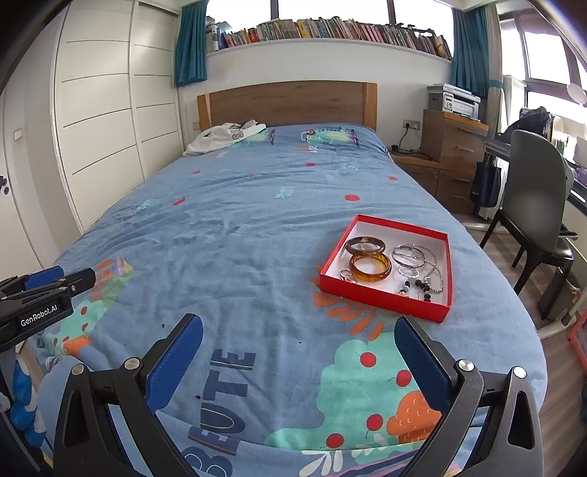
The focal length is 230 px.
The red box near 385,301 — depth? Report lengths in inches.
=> Around 11.7 inches.
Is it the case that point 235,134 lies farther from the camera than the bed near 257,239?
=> Yes.
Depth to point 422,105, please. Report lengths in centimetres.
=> Around 147.5 centimetres.
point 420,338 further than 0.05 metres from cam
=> Yes.
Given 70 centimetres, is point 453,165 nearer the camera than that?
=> No.
